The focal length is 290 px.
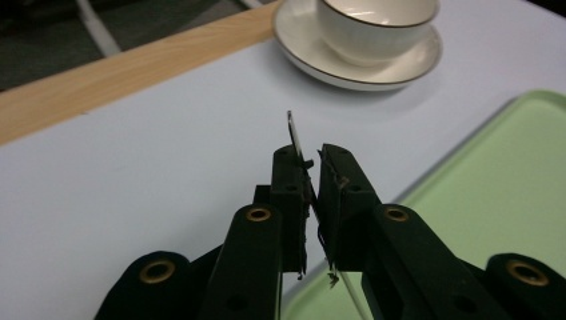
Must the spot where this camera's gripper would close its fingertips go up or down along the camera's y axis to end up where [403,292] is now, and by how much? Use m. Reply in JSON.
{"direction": "down", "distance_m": 0.018}

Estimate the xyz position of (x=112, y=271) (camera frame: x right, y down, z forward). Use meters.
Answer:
(-0.111, 0.072, 0.187)

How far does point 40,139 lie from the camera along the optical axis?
0.791ft

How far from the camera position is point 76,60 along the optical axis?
1245mm

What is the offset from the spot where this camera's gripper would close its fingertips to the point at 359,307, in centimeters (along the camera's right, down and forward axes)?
(3.8, 8.5, 6.7)

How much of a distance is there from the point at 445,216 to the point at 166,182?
8.60 inches

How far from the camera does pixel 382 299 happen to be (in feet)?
0.22

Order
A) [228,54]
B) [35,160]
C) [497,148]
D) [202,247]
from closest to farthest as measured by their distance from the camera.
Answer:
[202,247] → [35,160] → [497,148] → [228,54]

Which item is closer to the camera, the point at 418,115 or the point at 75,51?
the point at 418,115

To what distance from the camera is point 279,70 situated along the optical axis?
0.31 m

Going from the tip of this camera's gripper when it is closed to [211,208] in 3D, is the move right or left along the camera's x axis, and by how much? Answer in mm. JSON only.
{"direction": "left", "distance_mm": 63}

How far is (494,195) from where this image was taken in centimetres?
23.7

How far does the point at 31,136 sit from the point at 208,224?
0.17 meters

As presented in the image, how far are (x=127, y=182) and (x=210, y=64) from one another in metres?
0.15

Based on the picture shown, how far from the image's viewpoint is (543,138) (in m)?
0.28

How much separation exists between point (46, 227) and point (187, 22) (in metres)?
1.49

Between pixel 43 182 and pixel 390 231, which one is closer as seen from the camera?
pixel 390 231

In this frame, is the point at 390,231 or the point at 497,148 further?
the point at 497,148

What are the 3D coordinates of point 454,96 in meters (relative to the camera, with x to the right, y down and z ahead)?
(0.183, -0.068, 0.308)

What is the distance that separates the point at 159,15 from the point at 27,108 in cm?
142.4

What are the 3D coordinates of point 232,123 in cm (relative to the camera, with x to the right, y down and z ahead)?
(-4.6, -3.4, 26.5)

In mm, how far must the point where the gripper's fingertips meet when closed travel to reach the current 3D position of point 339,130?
165

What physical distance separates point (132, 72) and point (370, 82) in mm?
255

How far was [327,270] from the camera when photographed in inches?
7.28

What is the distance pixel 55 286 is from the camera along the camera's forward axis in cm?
18.0

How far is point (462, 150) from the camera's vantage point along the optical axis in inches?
9.80

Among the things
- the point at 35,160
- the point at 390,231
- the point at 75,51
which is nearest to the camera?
the point at 390,231
